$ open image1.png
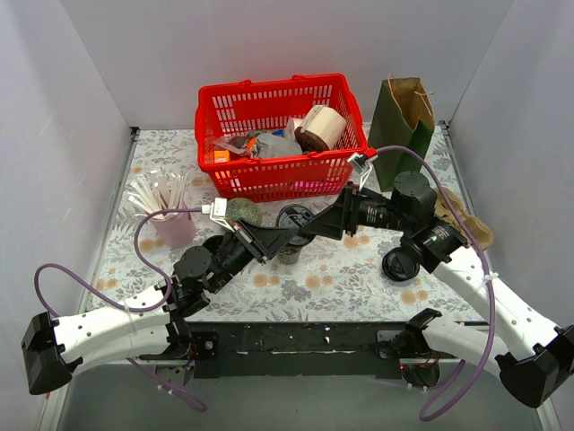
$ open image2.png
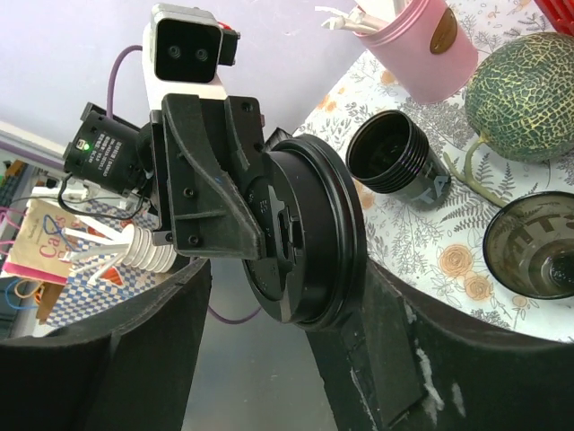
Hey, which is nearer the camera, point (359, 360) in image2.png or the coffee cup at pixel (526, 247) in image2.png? The coffee cup at pixel (526, 247) in image2.png.
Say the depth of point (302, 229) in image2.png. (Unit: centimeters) Approx. 13.1 centimeters.
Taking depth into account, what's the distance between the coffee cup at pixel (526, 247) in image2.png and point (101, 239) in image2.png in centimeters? Approx. 77.4 centimeters.
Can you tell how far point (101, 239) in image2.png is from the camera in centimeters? Approx. 77.1 centimeters.
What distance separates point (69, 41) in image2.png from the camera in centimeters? Approx. 60.4 centimeters.
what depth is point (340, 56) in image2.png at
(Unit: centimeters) Approx. 74.9 centimeters.
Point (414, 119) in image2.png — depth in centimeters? Approx. 54.0 centimeters.
